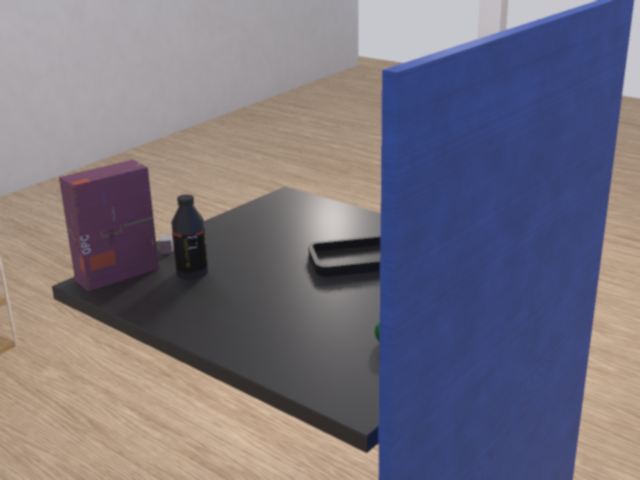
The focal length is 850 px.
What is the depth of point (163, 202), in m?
4.08
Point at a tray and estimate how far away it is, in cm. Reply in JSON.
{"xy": [345, 256], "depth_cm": 162.6}
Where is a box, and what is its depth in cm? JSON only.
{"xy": [109, 223], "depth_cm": 150.5}
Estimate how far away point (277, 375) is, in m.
1.26
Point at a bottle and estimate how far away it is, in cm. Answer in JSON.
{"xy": [189, 240], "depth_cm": 152.4}
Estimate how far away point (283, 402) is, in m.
1.22
